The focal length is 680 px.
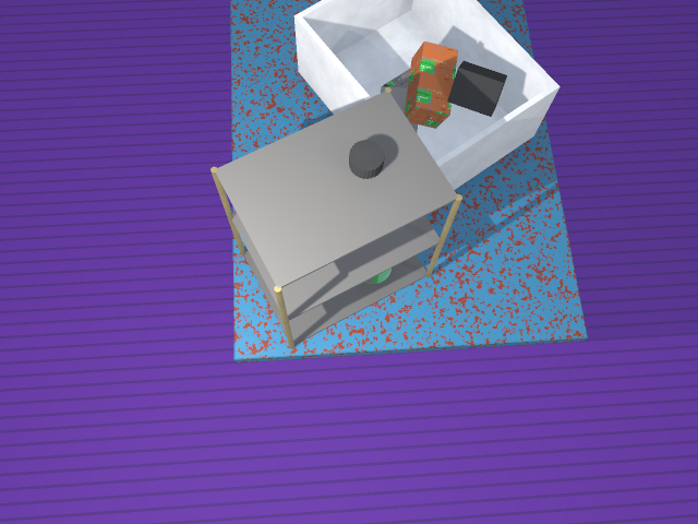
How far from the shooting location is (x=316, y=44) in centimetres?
124.4

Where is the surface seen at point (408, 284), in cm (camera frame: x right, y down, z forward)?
(10.9, 4.1, 125.7)

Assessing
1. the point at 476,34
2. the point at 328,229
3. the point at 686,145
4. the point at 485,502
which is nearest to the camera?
the point at 328,229

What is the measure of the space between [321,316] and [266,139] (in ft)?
1.257

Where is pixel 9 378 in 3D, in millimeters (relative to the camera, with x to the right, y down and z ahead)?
(-1008, 345, 2025)

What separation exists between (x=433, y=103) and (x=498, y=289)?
361 millimetres

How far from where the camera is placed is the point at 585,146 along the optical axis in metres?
2.339

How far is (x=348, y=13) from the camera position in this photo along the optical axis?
1.342 metres

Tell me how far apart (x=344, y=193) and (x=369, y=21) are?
23.94 inches

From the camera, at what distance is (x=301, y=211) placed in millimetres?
945

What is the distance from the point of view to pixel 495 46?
1293mm

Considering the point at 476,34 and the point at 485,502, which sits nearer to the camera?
the point at 476,34

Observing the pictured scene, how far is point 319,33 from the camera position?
4.374 feet

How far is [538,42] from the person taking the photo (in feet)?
8.156

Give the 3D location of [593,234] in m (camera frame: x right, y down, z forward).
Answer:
(0.799, -0.091, 2.227)

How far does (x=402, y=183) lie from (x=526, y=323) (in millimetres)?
433

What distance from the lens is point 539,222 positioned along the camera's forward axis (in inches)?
51.66

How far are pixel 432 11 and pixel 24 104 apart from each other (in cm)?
159.5

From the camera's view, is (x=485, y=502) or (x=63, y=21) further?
(x=63, y=21)

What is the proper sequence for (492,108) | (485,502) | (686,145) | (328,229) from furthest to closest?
(686,145)
(485,502)
(492,108)
(328,229)

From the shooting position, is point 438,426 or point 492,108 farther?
point 438,426

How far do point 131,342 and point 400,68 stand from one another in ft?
3.918

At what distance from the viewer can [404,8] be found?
145.3 cm
